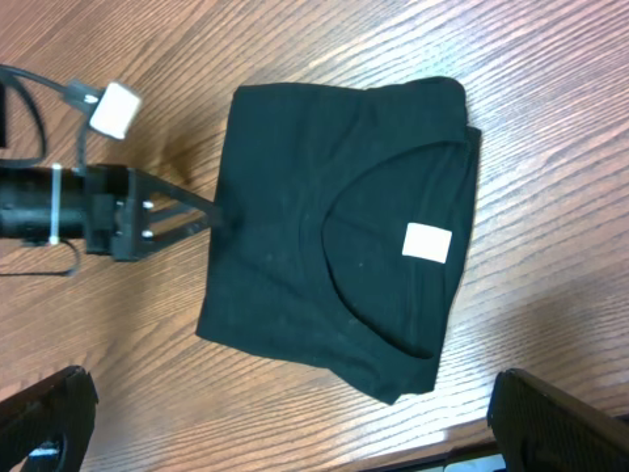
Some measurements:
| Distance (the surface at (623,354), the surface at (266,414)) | 31.2 cm. |
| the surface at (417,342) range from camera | 35.5 cm. |
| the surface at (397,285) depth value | 35.8 cm. |
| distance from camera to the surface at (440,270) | 34.9 cm. |
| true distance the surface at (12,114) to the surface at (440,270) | 55.4 cm. |
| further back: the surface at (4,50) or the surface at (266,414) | The surface at (4,50). |
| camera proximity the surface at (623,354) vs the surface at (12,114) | The surface at (623,354). |
